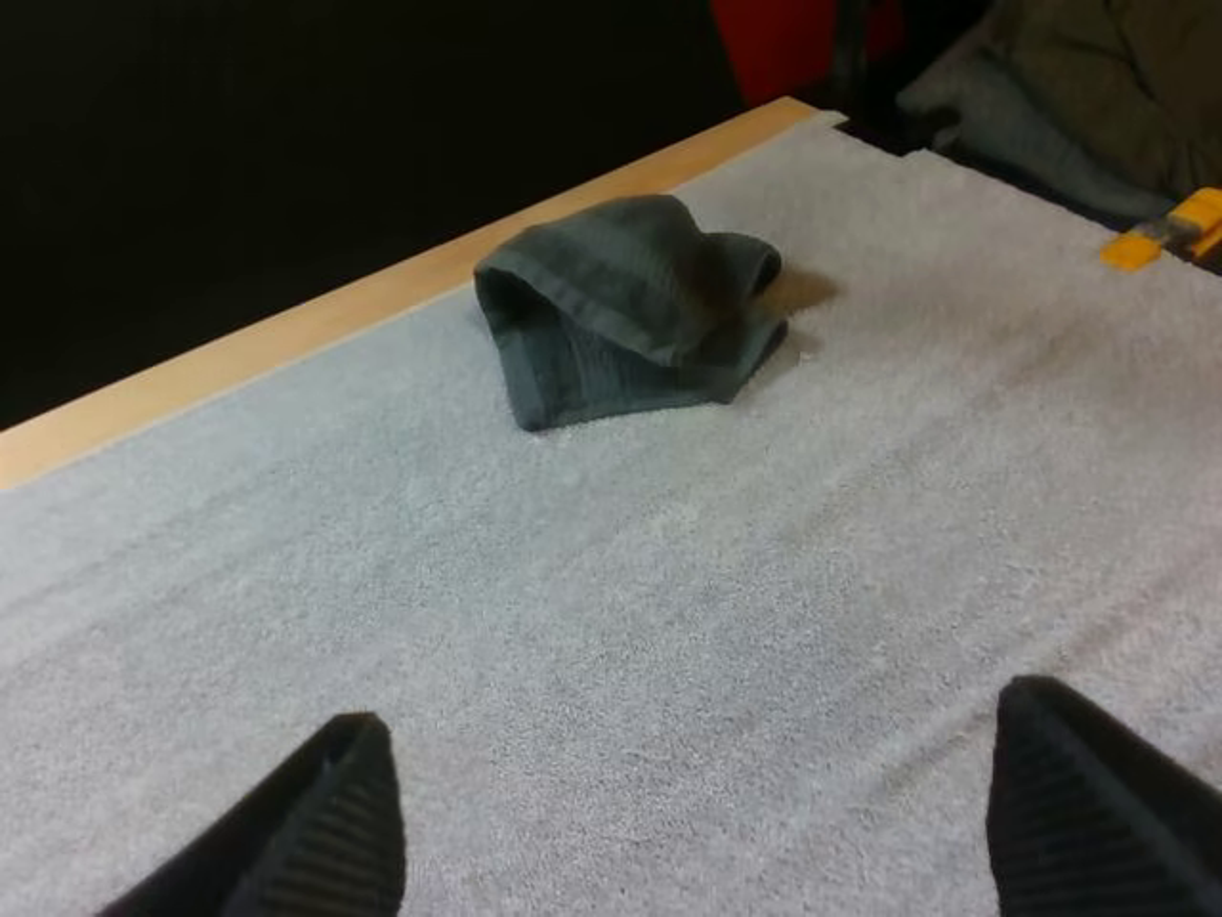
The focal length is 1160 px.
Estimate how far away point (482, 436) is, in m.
0.600
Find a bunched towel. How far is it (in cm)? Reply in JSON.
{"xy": [621, 316], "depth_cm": 62.4}
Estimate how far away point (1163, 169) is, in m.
0.809
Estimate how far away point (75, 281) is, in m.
0.948
